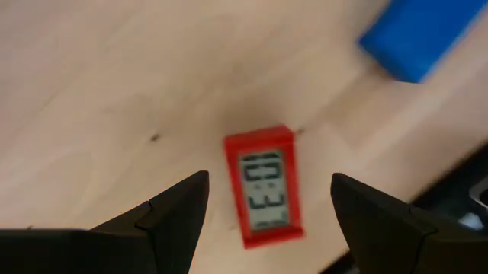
sensor-to-grey display distance ... 127 mm
grip width for the grey display ... 22 mm
